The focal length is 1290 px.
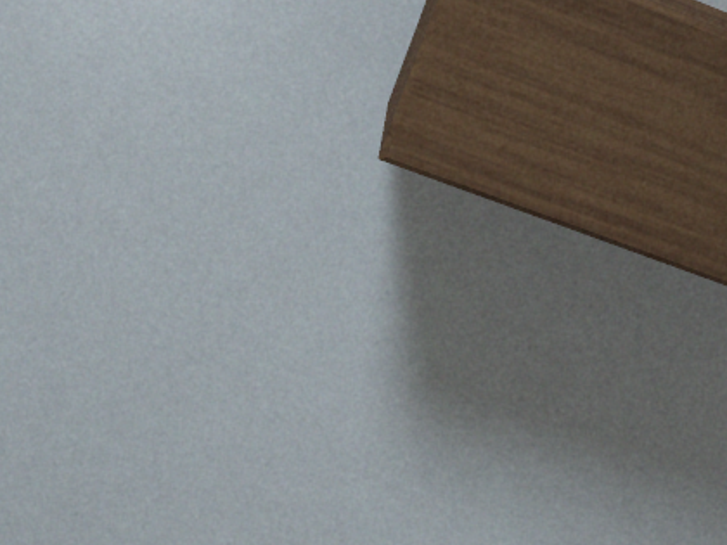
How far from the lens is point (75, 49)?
0.250 m

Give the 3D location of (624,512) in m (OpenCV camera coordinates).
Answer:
(0.056, 0.052, 0.278)

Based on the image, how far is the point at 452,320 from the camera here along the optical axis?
265mm

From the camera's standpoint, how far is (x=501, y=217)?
0.257 m

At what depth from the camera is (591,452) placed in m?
0.274

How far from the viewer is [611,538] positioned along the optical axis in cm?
28.1

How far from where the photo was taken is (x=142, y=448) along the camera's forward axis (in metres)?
0.279

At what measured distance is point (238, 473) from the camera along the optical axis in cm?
28.0

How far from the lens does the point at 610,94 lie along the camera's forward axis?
0.203m

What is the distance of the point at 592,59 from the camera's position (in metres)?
0.201
